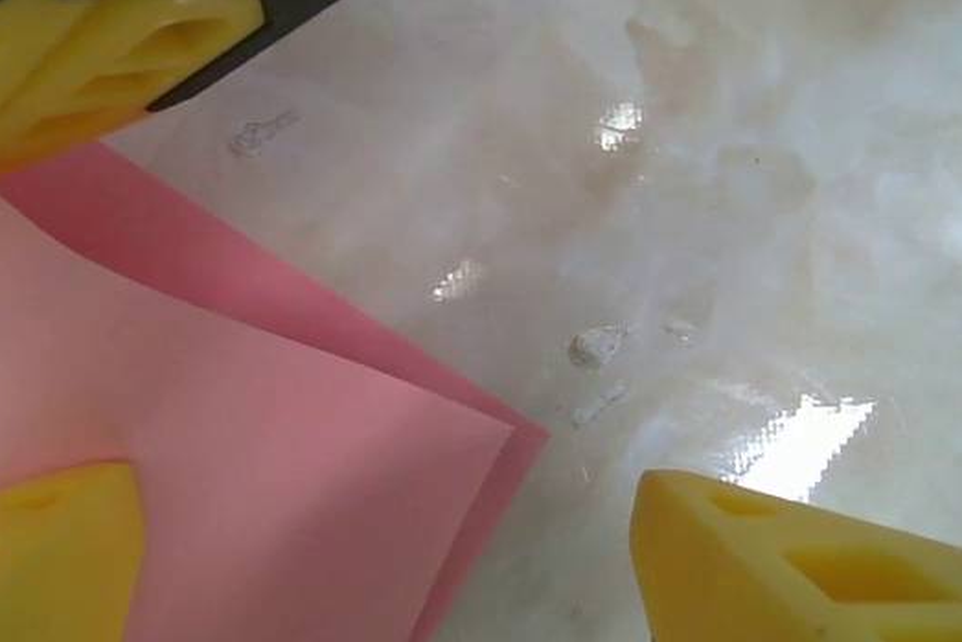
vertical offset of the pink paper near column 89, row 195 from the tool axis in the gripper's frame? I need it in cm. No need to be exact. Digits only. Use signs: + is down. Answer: -2
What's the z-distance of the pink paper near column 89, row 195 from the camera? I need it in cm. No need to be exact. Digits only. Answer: 13
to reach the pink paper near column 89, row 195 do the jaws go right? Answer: no
